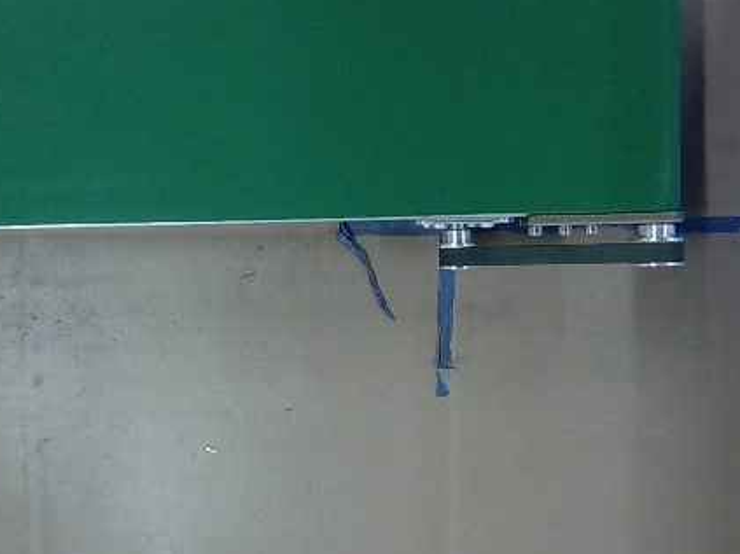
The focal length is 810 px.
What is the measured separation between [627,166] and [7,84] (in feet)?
1.028

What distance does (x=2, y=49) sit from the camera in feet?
1.345

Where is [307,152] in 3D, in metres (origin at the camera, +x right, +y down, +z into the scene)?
(-0.032, -0.062, 0.410)

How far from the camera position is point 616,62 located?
40.9 centimetres

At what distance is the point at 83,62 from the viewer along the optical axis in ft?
1.345

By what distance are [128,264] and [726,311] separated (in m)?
0.354

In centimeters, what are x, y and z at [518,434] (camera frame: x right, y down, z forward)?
(8.9, 9.4, 48.3)

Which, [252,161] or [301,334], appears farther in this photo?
[301,334]

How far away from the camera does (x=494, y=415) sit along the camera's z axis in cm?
48.3

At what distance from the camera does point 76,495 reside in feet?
1.595

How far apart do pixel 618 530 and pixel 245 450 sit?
0.229 meters

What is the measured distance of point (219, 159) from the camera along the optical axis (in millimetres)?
410

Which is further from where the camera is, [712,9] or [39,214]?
[712,9]

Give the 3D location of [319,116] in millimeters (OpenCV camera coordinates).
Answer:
(-25, -81, 410)

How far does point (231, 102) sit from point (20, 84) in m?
0.106

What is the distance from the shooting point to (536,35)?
0.409 meters

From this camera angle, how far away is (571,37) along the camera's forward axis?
1.343 feet

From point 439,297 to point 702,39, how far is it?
0.699 ft

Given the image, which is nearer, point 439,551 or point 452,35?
point 452,35

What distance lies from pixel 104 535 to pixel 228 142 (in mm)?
253

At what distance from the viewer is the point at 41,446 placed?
1.592 feet
